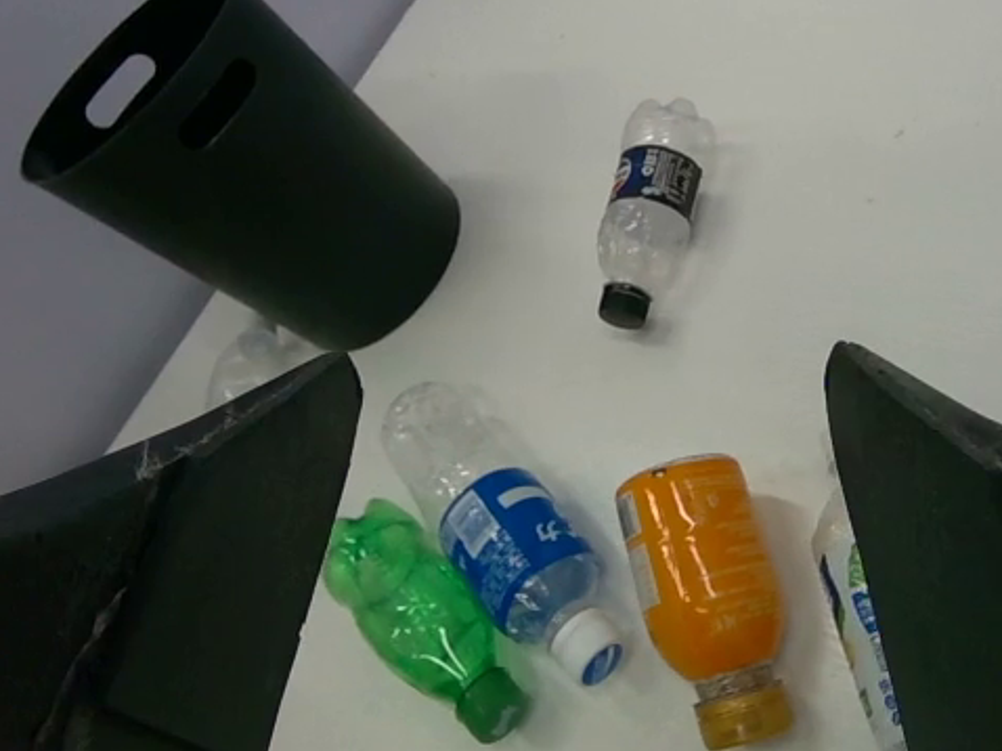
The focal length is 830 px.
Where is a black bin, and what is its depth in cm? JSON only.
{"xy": [263, 168], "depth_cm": 53.4}
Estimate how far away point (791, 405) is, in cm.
44.1
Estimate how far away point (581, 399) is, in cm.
51.7
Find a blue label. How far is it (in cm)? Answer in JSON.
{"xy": [495, 531], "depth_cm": 41.9}
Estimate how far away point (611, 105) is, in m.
0.668
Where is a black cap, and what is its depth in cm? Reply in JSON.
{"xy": [625, 307], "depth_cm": 50.0}
